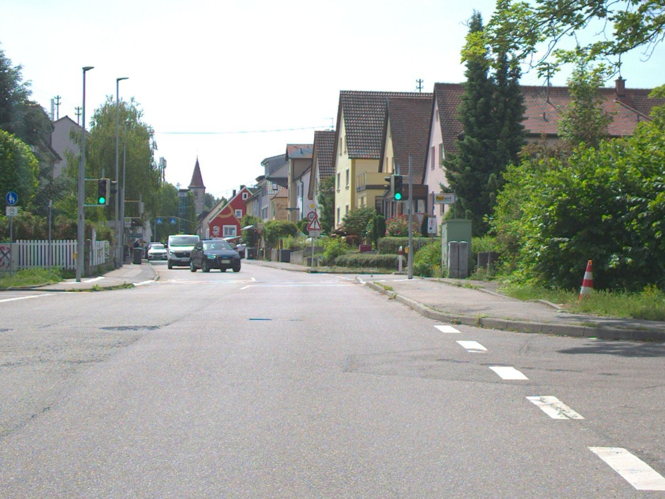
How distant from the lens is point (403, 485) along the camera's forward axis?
30.1 ft

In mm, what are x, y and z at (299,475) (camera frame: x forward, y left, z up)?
(9472, 197, -1328)

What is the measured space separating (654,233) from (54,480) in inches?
822

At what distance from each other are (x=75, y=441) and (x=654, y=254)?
19.5m

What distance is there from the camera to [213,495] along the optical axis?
8847 millimetres

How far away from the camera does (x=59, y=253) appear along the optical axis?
200 feet

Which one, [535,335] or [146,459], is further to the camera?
[535,335]

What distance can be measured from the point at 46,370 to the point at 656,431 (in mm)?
6424

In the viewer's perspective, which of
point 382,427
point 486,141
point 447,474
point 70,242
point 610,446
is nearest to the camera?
point 447,474

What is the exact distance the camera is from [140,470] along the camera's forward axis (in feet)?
31.3

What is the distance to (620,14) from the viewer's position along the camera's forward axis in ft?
78.9

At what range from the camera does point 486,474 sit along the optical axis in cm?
966

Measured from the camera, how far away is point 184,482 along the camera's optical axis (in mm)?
9230

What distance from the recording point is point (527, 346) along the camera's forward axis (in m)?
19.6

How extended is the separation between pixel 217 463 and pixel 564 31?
52.4 feet

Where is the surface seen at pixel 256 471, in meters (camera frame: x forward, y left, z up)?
(9.64, 0.46, -1.33)

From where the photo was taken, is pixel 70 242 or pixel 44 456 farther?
pixel 70 242

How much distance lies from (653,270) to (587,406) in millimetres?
15787

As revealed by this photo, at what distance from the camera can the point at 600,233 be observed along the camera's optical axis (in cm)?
2927

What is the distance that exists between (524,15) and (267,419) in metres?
13.4

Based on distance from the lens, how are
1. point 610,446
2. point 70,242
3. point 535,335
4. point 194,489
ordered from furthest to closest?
point 70,242, point 535,335, point 610,446, point 194,489

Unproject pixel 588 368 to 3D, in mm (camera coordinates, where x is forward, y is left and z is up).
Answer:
(16906, -2709, -1250)

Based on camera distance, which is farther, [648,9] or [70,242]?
[70,242]
